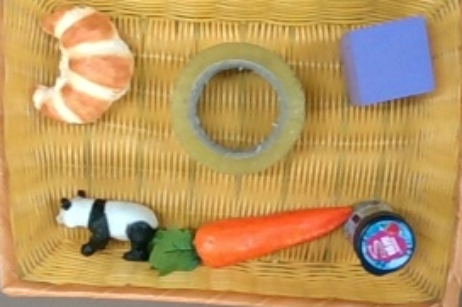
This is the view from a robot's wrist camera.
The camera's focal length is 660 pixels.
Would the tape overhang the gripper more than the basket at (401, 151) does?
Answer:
No.
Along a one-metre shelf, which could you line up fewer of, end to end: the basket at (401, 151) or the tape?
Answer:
The basket.
